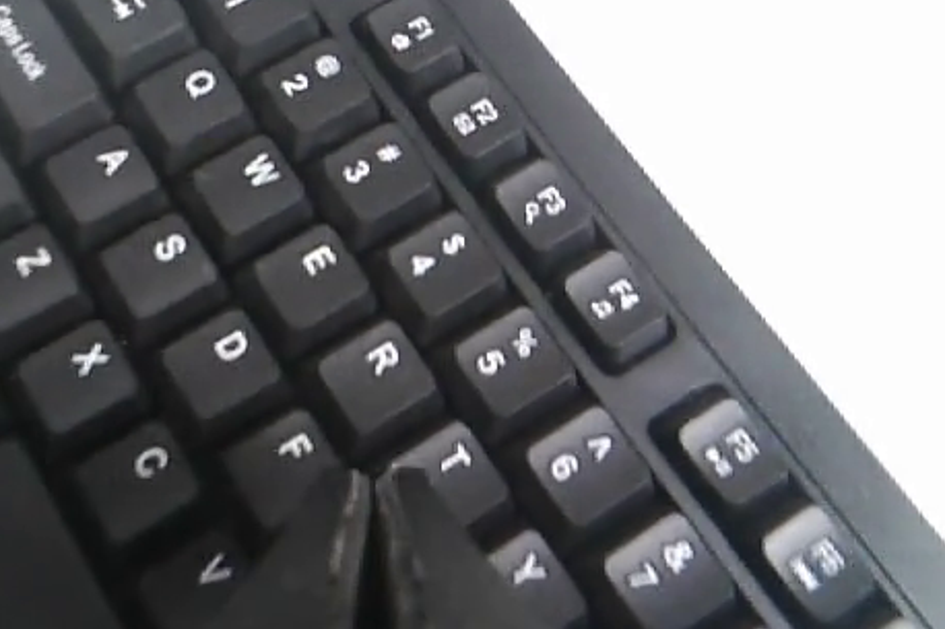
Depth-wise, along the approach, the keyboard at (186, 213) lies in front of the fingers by 56 mm.
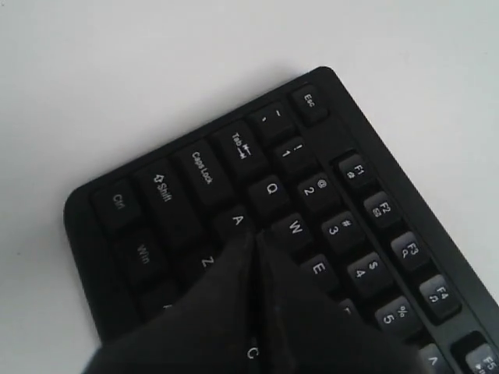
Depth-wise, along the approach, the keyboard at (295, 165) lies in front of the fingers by 53 mm.
